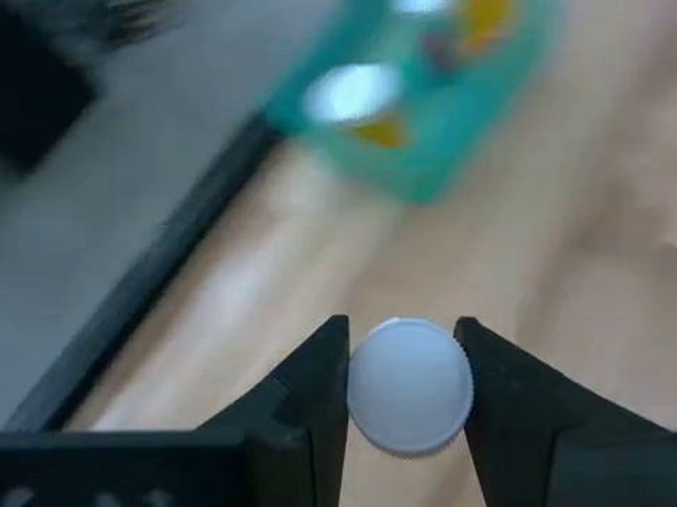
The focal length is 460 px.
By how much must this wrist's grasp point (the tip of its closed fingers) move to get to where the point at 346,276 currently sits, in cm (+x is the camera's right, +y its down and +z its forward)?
(-1.0, -0.5, 18.1)

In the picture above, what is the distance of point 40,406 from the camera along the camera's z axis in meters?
0.316

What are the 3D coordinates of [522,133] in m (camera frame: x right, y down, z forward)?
(0.120, -0.078, 0.292)

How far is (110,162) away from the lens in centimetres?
197.0

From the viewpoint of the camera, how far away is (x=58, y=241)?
1.843 m

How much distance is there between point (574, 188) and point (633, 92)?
7.9cm

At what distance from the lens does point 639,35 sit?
0.962 ft

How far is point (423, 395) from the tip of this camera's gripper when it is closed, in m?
0.023

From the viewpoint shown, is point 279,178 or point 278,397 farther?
point 279,178

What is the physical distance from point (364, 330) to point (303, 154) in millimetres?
156

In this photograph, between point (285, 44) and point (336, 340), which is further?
point (285, 44)

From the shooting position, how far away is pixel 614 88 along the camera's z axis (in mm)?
282

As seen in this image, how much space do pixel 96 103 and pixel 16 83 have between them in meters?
0.324

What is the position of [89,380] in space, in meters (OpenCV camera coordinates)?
(-0.172, 0.088, 0.321)

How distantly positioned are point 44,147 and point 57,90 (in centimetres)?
26.5

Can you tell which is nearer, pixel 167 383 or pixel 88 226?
pixel 167 383

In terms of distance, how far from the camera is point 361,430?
87 mm

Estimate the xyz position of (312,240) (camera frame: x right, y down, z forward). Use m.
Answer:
(-0.017, -0.009, 0.314)

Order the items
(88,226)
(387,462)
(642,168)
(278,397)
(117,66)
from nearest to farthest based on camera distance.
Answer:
(278,397)
(387,462)
(642,168)
(88,226)
(117,66)

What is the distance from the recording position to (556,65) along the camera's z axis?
1.006 feet

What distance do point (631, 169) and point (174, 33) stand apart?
250.3cm

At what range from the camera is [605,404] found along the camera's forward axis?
0.063m

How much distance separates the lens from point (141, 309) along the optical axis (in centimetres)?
33.2

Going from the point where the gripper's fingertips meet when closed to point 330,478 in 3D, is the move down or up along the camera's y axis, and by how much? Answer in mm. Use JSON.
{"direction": "down", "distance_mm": 20}

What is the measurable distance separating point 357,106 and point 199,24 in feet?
7.704

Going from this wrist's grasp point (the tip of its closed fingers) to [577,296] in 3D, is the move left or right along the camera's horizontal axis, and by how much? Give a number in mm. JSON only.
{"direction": "right", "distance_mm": 110}

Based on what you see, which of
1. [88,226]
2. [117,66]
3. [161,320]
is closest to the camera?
[161,320]
